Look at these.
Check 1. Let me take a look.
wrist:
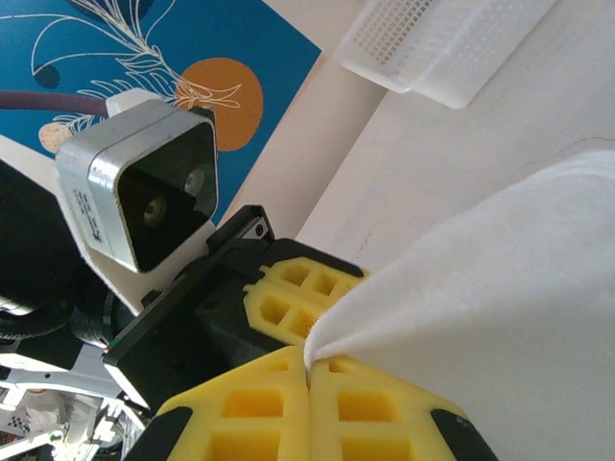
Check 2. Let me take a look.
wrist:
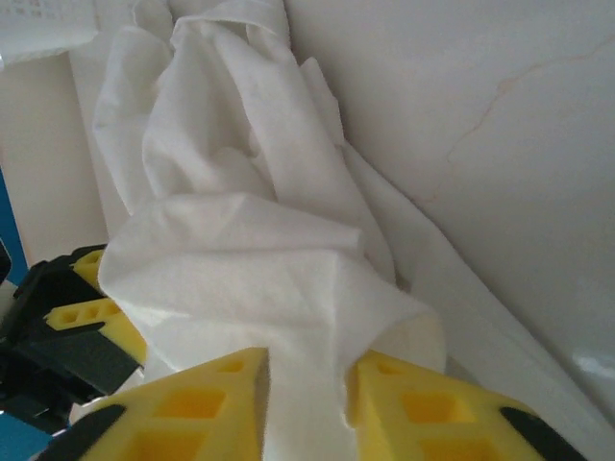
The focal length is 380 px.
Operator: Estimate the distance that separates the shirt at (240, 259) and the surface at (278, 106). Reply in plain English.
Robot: Somewhere around 69 millimetres.
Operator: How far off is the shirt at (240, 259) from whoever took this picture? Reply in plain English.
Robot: I'd estimate 113 millimetres.
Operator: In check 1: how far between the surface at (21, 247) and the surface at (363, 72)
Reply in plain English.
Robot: 546 millimetres
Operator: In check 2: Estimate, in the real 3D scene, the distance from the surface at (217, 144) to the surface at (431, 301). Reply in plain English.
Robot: Roughly 109 millimetres in a straight line.
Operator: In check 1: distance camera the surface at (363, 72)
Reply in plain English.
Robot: 590 millimetres from the camera.
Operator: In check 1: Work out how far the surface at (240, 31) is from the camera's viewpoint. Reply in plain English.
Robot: 643 millimetres, roughly.
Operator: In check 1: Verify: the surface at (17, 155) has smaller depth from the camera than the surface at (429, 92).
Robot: No
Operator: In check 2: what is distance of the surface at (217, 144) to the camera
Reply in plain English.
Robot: I'd say 161 millimetres.
